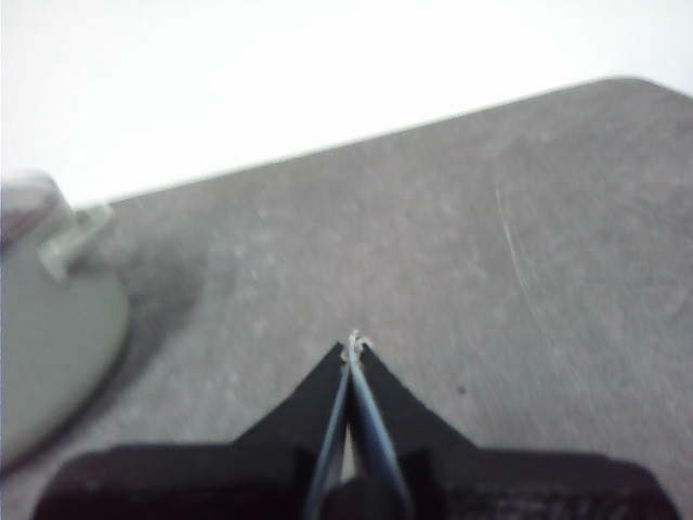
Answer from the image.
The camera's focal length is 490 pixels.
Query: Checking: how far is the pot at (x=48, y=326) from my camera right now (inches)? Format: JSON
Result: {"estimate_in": 13.0}
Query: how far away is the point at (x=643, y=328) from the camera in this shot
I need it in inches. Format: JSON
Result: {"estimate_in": 12.3}
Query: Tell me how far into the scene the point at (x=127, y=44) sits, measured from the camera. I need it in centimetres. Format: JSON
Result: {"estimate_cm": 66.2}
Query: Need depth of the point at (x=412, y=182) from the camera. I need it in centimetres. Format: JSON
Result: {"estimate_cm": 58.7}
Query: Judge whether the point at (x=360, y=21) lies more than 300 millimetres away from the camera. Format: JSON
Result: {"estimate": true}
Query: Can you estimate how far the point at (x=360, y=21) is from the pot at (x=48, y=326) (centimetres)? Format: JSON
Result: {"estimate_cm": 53.8}
